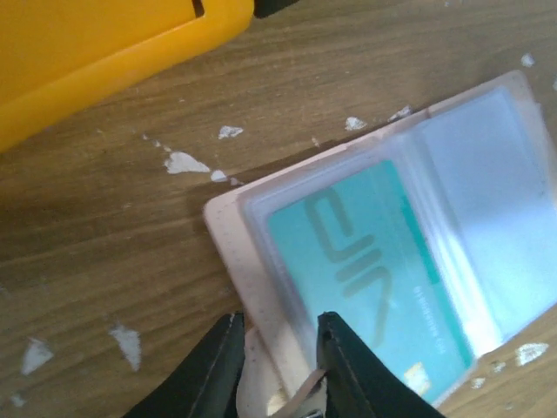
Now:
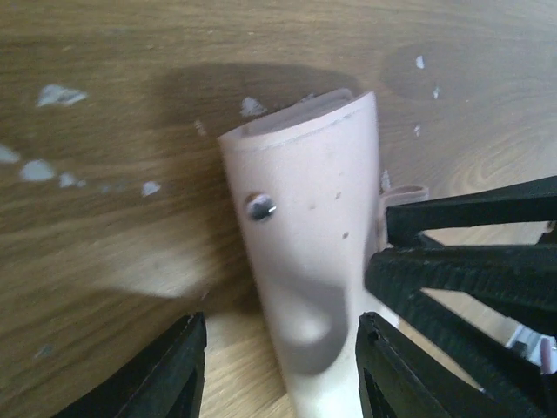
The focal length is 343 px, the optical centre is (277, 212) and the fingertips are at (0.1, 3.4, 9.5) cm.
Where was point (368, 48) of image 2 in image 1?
[460, 61]
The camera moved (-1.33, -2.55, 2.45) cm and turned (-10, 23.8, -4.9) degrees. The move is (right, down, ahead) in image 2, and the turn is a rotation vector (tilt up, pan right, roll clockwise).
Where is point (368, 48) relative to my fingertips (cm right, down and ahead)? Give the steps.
In image 1: (460, 61)
Lens distortion: small
With the camera's turn undone = (460, 61) rotated by (10, -23.8, 4.9) degrees = (324, 19)
Parallax in x = 324 - 368 = -44 px
Pixels from centre = 324 - 277 = 47 px
Depth = (focal length × move right - pixels from centre × move ahead) / parallax = (343 × (-1.33) - 47 × 2.45) / (-44) = (-456.19 - 115.15) / (-44) = -571.34 / (-44) = 13.0 cm
Right of the camera = (x - centre x) × depth / focal length = (368 - 277) × 13.0 / 343 = 3.4 cm
Down from the camera = (y - centre y) × depth / focal length = (48 - 212) × 13.0 / 343 = -6.2 cm
From the fingertips = (right, down, depth) - fingertips = (3.4, -6.2, 13.0) - (0.1, 3.4, 9.5) = (3.3, -9.6, 3.5) cm
Would closing now pinch that exact spot? no
